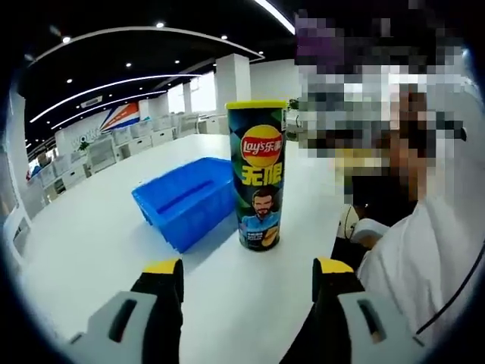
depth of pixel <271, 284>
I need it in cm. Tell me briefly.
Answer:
About 18.1 centimeters.
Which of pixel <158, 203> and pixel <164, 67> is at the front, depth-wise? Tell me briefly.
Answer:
It looks like pixel <158, 203> is nearer.
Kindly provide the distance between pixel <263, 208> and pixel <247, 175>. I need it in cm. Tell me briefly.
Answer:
That's roughly 4.6 centimeters.
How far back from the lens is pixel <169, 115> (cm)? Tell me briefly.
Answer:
Roughly 224.3 centimeters from the viewpoint.
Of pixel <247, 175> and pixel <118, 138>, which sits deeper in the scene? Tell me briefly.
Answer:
Pixel <118, 138>, it's more distant.
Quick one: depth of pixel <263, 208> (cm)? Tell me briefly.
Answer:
Roughly 19.1 centimeters from the viewpoint.
